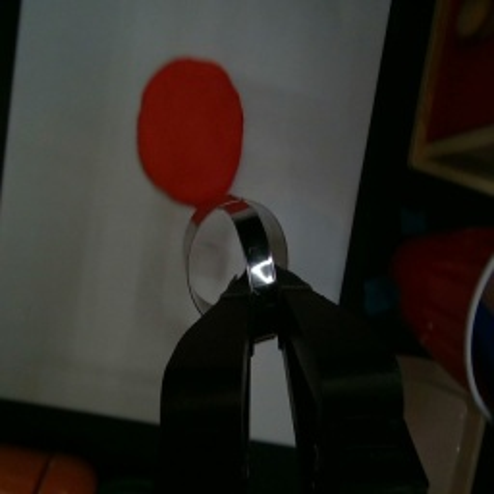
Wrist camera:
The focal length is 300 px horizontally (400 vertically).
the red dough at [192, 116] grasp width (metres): 0.080
